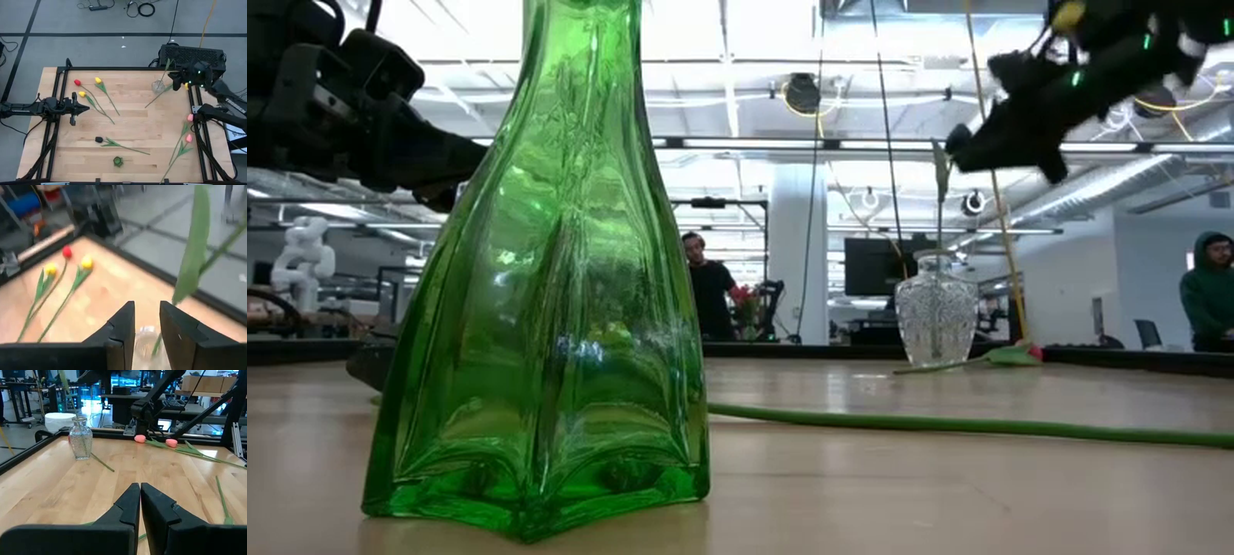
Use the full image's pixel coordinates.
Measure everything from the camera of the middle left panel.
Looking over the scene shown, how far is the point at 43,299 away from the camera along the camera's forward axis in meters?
0.52

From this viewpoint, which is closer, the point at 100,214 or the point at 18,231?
the point at 100,214

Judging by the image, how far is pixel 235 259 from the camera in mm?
1562

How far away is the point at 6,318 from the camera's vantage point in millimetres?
510

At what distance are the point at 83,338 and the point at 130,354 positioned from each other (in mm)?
331

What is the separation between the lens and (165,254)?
1.92 metres

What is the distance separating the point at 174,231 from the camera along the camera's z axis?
86.75 inches

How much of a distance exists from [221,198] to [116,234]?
1.72 metres

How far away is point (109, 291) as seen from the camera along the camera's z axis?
1.521 feet

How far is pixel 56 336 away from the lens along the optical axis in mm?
408

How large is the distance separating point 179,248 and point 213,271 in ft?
1.71

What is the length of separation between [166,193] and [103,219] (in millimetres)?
1647

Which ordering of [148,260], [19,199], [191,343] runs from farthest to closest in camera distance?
1. [19,199]
2. [148,260]
3. [191,343]

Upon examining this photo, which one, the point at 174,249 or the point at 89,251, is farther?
the point at 174,249

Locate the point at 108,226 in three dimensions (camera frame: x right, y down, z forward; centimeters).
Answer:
(-21.5, -73.0, 241.7)

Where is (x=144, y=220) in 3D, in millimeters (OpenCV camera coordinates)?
(346, -911, 2659)

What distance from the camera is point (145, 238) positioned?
7.529ft
